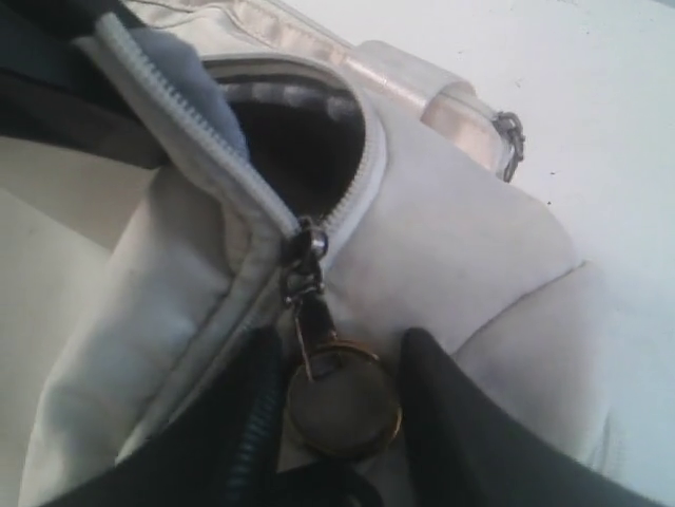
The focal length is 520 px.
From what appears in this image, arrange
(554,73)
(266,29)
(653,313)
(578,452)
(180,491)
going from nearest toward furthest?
1. (180,491)
2. (578,452)
3. (266,29)
4. (653,313)
5. (554,73)

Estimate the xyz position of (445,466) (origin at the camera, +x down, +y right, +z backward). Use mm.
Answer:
(33, 15, -74)

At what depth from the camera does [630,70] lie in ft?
1.25

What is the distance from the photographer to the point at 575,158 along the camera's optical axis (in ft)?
1.14

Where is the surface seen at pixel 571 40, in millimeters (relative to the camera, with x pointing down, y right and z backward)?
(-143, 176, -393)

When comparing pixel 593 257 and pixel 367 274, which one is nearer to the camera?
pixel 367 274

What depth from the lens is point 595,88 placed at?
37.3 centimetres

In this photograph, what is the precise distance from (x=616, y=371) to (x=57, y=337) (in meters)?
0.29

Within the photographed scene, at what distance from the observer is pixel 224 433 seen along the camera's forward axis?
0.07 metres

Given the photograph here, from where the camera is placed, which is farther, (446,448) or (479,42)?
(479,42)

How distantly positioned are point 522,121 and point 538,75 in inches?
1.75

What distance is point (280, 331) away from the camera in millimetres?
106

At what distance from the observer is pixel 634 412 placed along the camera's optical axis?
278 millimetres

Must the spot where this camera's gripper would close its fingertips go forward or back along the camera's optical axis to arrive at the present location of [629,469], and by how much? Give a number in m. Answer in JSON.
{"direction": "forward", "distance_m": 0.146}

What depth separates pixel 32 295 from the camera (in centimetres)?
25.2

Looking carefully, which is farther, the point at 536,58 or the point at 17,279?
the point at 536,58

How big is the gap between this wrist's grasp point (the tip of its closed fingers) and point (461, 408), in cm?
4.2

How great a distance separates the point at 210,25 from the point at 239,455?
192 millimetres

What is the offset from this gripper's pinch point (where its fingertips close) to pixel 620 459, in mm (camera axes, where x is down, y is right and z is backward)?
(83, 144, -148)

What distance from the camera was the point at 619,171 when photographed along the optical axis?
34.2cm

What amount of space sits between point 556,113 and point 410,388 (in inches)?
12.54

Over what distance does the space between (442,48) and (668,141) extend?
167 mm

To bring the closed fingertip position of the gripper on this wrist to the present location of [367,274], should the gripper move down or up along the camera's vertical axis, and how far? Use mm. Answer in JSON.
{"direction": "up", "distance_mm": 24}

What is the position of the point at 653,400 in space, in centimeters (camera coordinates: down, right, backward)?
(9.0, 17.0, -28.1)

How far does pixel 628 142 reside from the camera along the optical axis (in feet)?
1.16

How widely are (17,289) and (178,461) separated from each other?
228mm

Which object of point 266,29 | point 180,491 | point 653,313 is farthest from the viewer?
point 653,313
